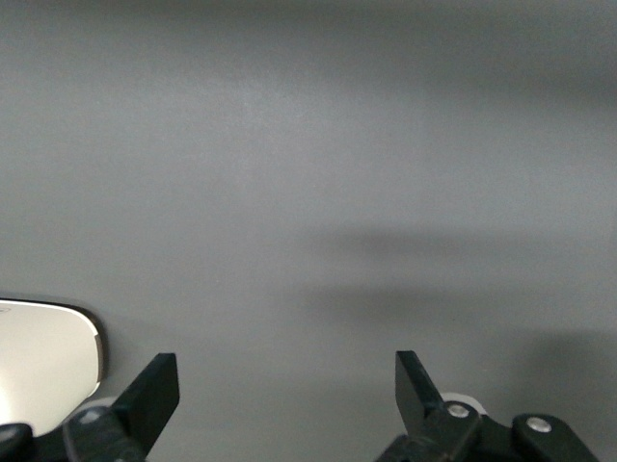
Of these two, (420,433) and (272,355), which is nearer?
(420,433)

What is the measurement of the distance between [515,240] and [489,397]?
8.55 inches

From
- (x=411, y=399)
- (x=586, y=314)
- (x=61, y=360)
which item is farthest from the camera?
(x=586, y=314)

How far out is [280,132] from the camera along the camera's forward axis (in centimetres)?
44.3

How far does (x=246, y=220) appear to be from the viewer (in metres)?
0.47

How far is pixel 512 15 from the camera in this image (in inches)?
16.05

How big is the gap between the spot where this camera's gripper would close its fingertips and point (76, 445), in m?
0.09

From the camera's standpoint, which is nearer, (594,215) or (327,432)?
(594,215)

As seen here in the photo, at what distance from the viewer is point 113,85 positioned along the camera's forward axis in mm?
440

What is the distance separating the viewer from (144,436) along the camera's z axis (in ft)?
0.40

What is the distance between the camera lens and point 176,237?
473mm

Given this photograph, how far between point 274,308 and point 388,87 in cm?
30.4

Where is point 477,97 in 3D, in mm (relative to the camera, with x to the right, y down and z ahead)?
(190, -158, 425)

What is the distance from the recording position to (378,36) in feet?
1.37

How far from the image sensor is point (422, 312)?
1.568ft

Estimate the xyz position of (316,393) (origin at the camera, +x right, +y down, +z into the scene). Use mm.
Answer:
(7, 215, 507)

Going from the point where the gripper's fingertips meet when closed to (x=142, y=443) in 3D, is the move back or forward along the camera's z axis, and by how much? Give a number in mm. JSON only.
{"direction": "back", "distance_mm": 43}

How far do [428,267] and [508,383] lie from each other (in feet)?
0.65

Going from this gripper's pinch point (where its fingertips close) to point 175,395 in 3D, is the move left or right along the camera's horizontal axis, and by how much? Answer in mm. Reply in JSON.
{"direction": "left", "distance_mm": 45}

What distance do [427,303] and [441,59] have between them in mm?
292

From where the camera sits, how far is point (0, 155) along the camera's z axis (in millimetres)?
462

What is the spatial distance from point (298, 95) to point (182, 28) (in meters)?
0.15

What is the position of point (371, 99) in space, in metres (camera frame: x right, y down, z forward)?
(0.070, -0.157, 0.431)

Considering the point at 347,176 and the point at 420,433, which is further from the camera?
the point at 347,176

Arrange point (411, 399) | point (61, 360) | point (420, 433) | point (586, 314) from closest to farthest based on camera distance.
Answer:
1. point (420, 433)
2. point (411, 399)
3. point (61, 360)
4. point (586, 314)

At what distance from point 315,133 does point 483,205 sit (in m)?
0.22

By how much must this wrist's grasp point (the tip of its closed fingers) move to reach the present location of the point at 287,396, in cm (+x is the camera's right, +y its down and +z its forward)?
(-2.2, 15.8, 34.6)
